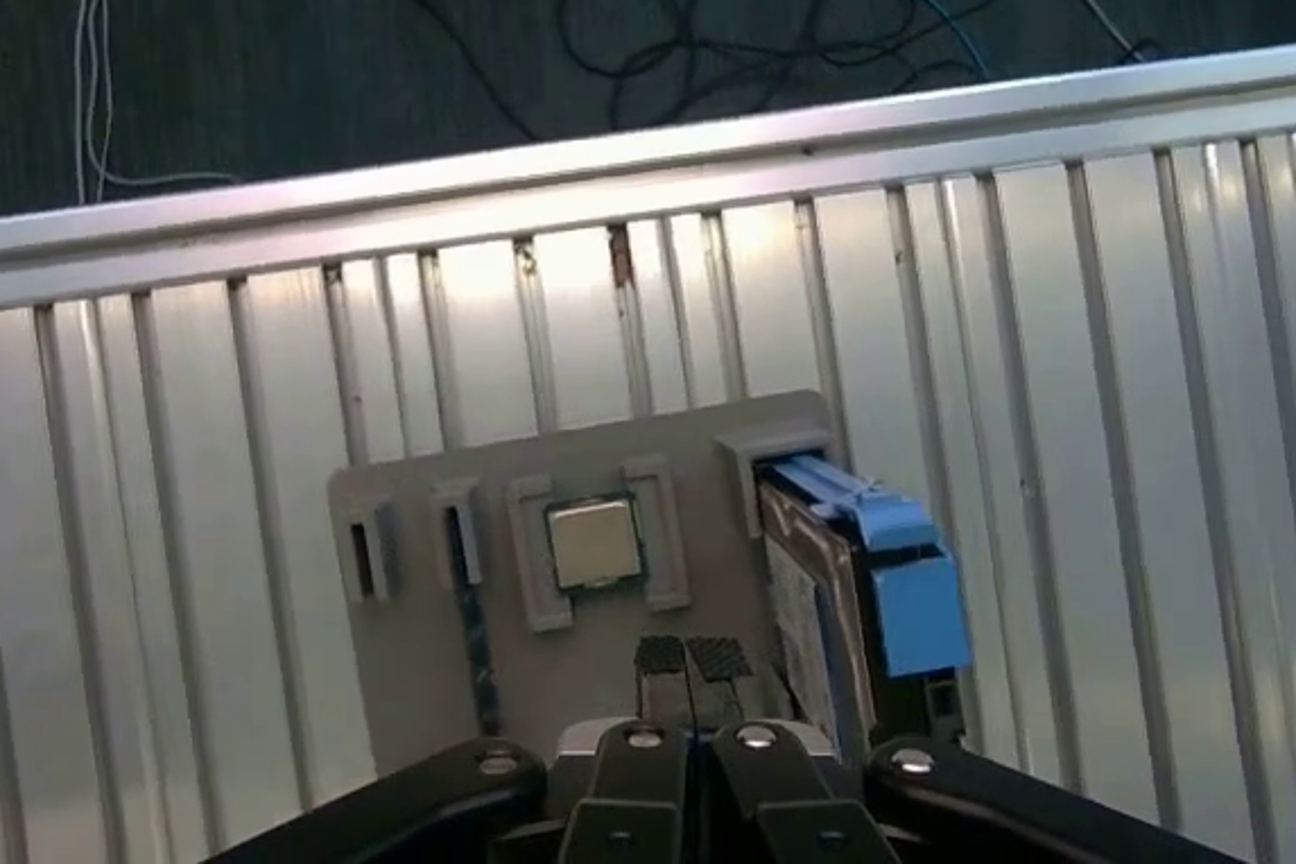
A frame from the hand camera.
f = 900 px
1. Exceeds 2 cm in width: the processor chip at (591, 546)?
yes
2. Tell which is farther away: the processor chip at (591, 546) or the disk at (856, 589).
processor chip
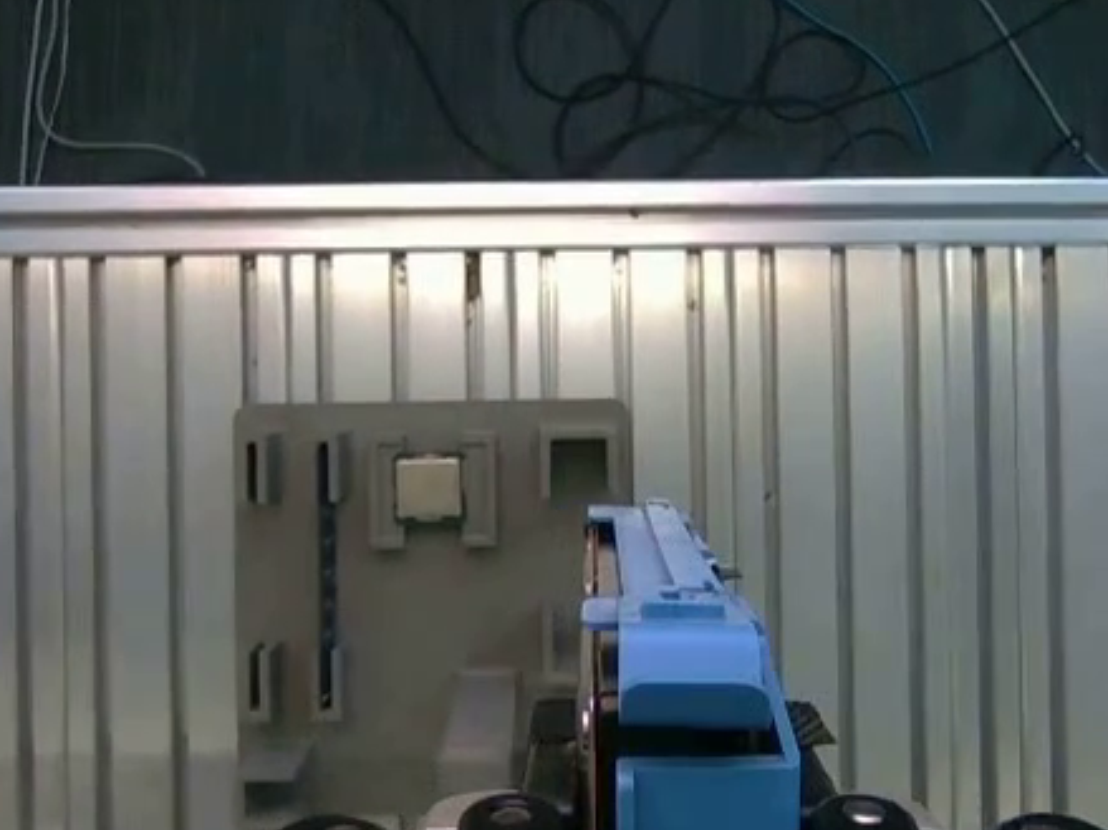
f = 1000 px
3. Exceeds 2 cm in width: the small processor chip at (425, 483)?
yes
